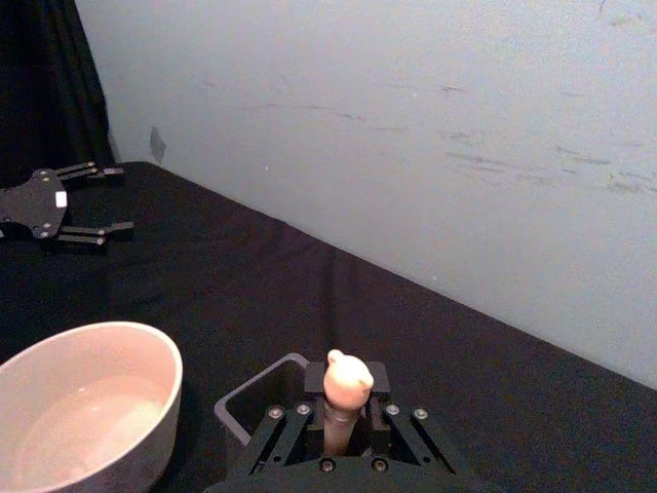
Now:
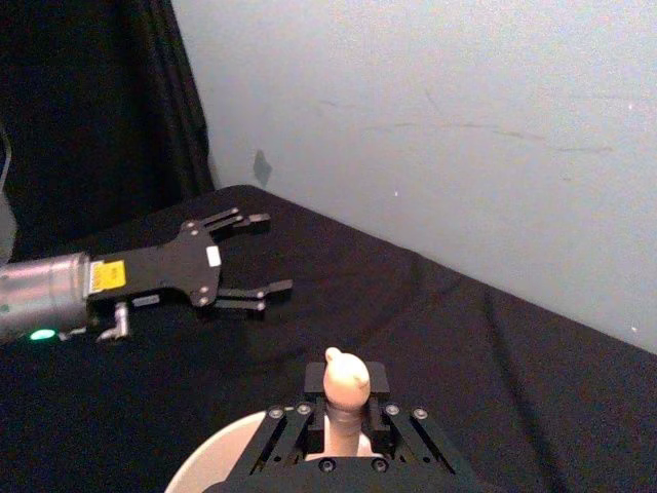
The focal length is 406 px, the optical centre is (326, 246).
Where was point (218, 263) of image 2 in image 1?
[64, 205]
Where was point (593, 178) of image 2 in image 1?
[399, 152]
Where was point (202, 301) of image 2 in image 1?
[43, 234]
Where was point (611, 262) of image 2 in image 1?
[415, 222]
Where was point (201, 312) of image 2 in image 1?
[44, 244]
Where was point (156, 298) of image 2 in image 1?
[1, 232]
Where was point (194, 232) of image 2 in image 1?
[46, 179]
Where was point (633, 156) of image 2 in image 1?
[421, 135]
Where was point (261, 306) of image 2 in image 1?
[100, 241]
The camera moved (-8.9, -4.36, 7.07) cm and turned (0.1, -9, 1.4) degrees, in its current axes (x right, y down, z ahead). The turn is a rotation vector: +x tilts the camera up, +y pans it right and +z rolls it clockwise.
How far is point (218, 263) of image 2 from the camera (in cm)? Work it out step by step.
In image 1: (64, 205)
Lens distortion: small
Corrected for the turn = (64, 205) rotated by (-0.1, 9, -1.4) degrees = (146, 214)
Parallax in x = 146 - 218 = -72 px
Pixels from centre = 146 - 326 = -180 px
Depth = (focal length * move right - pixels from centre * move ahead) / parallax = (406 * (-8.9) - (-180) * 7.07) / (-72) = (-3613.4 - (-1272.6)) / (-72) = -2340.8 / (-72) = 32.5 cm
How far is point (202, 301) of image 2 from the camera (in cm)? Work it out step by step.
In image 1: (43, 234)
Lens distortion: small
Corrected for the turn = (43, 234) rotated by (-0.1, 9, -1.4) degrees = (129, 241)
Parallax in x = 129 - 202 = -73 px
Pixels from centre = 129 - 326 = -197 px
Depth = (focal length * move right - pixels from centre * move ahead) / parallax = (406 * (-8.9) - (-197) * 7.07) / (-73) = (-3613.4 - (-1392.79)) / (-73) = -2220.61 / (-73) = 30.4 cm
